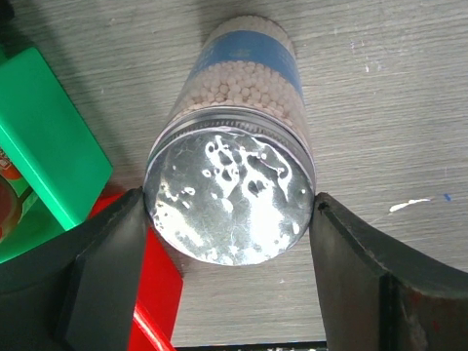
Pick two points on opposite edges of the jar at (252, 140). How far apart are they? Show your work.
Real size ≈ 4.9 cm
Edges: (157, 140), (307, 140)
Apparent size = 307 - 157 = 150 px
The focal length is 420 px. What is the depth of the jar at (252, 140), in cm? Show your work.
Depth = focal length · real size / apparent size = 420 · 4.9 / 150 = 13.7 cm
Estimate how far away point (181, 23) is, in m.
0.26
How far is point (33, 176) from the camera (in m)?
0.22
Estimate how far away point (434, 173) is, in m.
0.30
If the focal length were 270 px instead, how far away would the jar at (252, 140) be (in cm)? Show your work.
Depth = focal length · real size / apparent size = 270 · 4.9 / 150 = 8.8 cm
